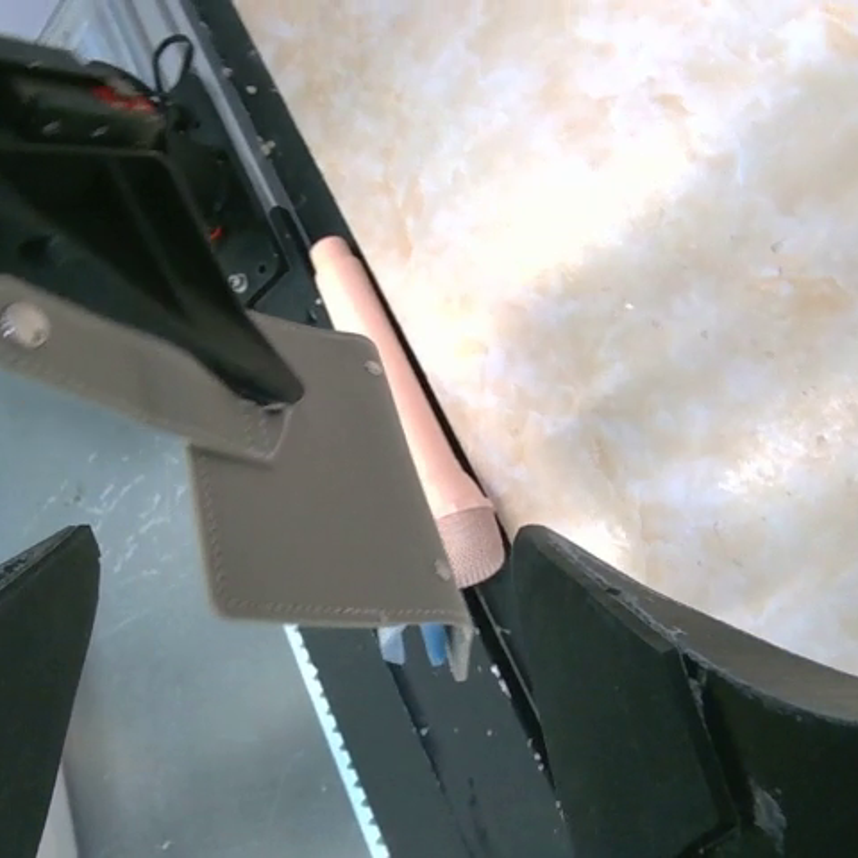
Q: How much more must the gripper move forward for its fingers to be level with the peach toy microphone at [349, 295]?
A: 0.288 m
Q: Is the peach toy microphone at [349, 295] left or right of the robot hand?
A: right
